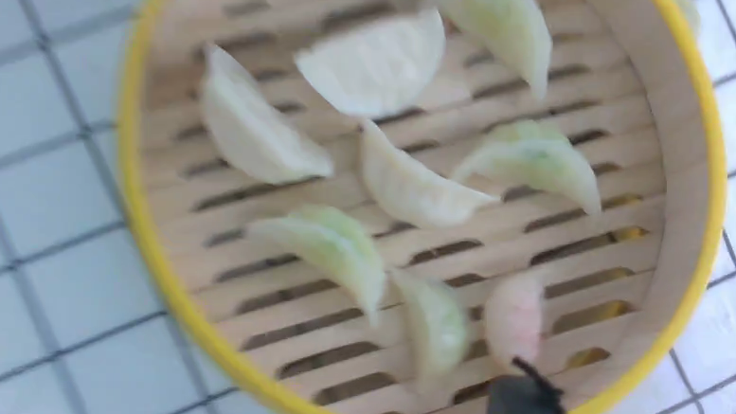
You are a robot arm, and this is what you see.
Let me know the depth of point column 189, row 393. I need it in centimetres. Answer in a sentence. The range from the camera to point column 189, row 393 is 34.5 cm.
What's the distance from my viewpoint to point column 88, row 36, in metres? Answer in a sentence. The distance between the lens and point column 88, row 36 is 0.359 m.
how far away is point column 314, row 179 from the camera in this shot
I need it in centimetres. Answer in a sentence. From where the picture was taken, point column 314, row 179 is about 33.3 cm away.
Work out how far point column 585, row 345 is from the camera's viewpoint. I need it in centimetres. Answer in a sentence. Looking through the camera, point column 585, row 345 is about 32.5 cm away.
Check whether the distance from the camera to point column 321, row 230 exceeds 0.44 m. no
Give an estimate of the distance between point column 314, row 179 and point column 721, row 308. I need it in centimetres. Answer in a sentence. The segment joining point column 314, row 179 and point column 721, row 308 has a length of 19.8 cm.
